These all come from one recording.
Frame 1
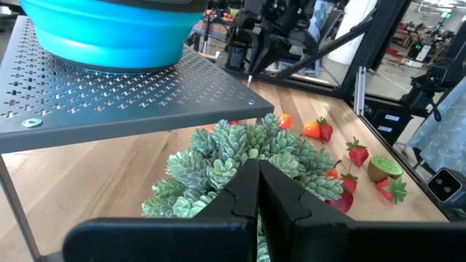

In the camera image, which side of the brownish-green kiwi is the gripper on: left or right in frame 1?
left

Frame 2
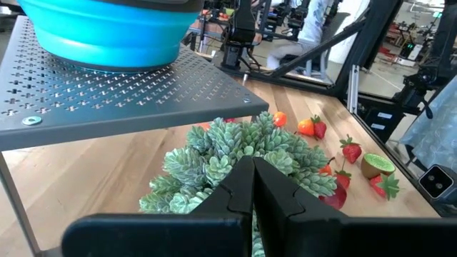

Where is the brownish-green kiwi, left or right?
right

